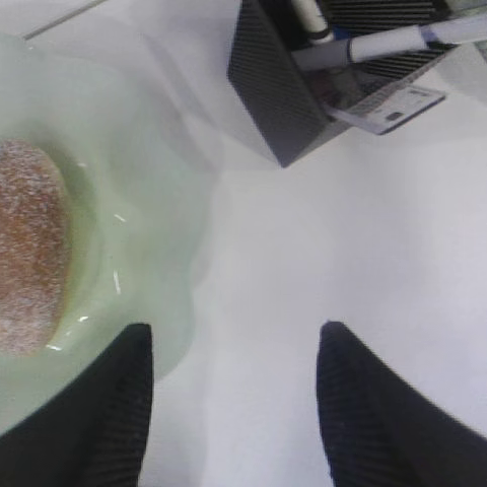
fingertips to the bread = 0.163 m
